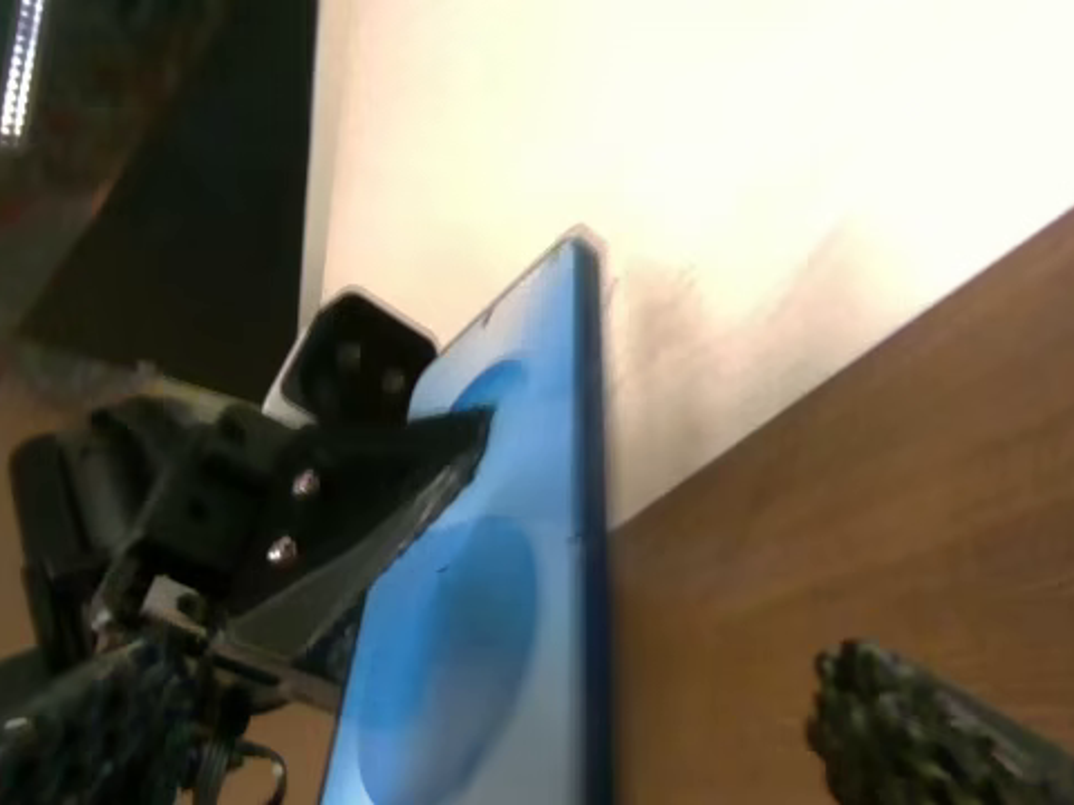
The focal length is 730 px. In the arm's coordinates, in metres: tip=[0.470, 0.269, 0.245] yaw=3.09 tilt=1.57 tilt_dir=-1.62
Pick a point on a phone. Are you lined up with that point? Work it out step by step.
Phone: pixel (477, 627)
Where the gripper would land if lowered vertically: (585, 687)
Error right in the image ≈ -0.022 m
Error up in the image ≈ 0.030 m
Image right, in the arm's axes = (cos(yaw), sin(yaw)) = (cos(3.09), sin(3.09)) = (-0.999, 0.052)
Image up, in the arm's axes = (-sin(yaw), cos(yaw)) = (-0.052, -0.999)
Move = error right × image right + error up × image up = -0.022 × (-0.999, 0.052) + 0.030 × (-0.052, -0.999) = (0.020, -0.031) m
New position = tip + move = (0.470, 0.269) + (0.020, -0.031) = (0.490, 0.238) m
Distance to move = √(0.020² + (-0.031)²) = 0.037 m
Lined up (within 0.02 m)? 0.037 ≥ 0.02, so no
